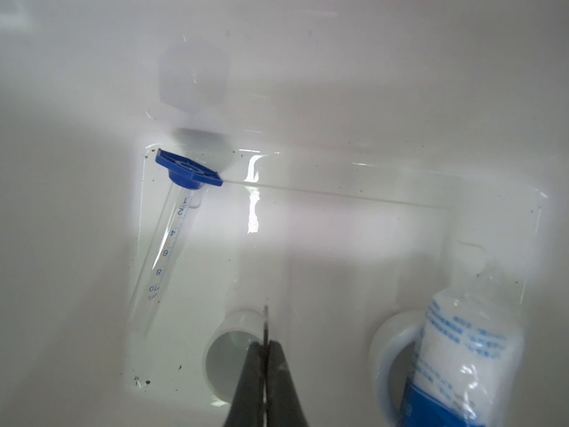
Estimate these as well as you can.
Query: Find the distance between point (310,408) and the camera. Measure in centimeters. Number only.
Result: 18.1
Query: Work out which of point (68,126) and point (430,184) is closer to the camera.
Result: point (68,126)
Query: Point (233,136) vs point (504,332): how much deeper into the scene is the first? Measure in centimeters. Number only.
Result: 5.2
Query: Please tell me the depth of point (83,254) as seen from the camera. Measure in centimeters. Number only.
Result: 12.5
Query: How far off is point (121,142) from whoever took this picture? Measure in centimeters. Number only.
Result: 13.9
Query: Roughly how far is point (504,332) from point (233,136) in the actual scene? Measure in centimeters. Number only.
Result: 16.1
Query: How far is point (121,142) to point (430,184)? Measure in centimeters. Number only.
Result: 19.6
